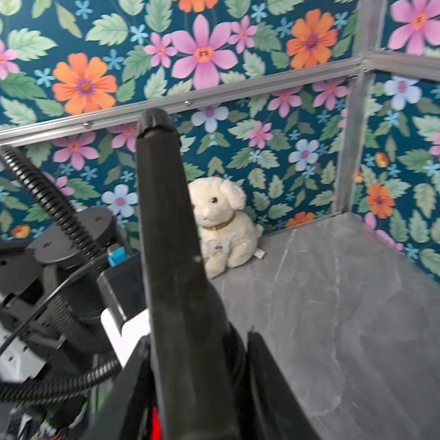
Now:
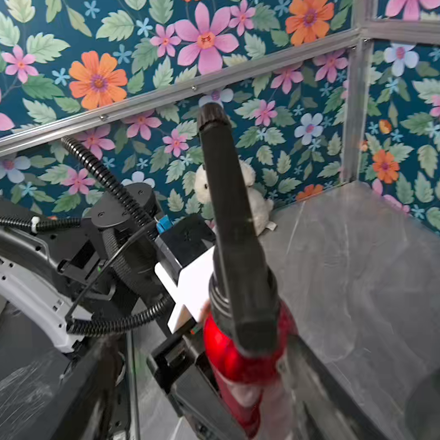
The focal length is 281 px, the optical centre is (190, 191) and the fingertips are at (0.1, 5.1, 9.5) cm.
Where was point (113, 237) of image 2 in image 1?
[55, 276]
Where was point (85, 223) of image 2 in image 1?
[28, 255]
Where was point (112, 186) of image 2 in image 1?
[58, 214]
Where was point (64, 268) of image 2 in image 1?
[10, 304]
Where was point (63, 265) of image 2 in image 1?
[10, 300]
